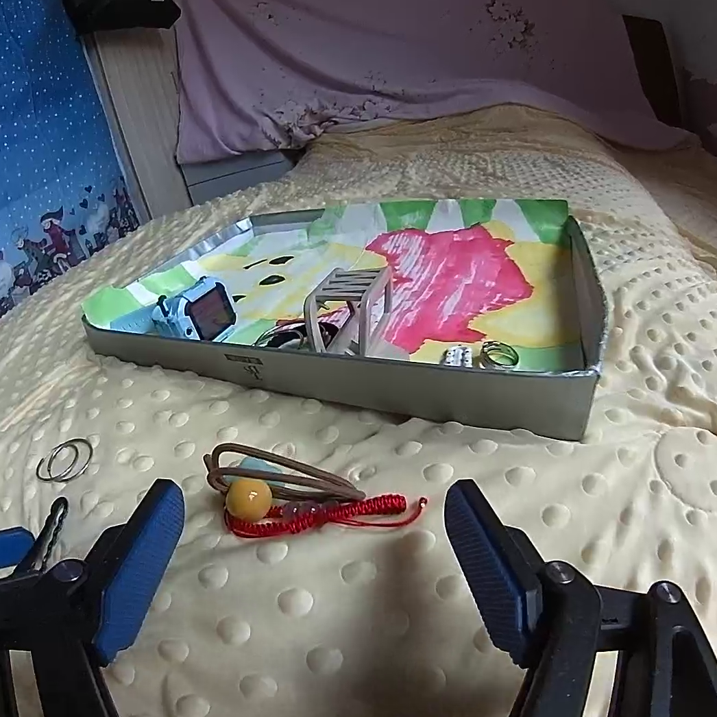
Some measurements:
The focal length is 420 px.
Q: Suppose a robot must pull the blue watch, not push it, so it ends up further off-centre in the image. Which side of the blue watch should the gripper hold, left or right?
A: left
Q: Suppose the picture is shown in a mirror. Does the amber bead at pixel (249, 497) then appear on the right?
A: yes
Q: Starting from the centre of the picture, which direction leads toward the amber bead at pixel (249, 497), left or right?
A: left
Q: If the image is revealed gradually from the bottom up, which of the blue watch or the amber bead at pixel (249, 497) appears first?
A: the amber bead
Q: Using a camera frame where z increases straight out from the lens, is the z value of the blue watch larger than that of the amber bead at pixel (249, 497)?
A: yes
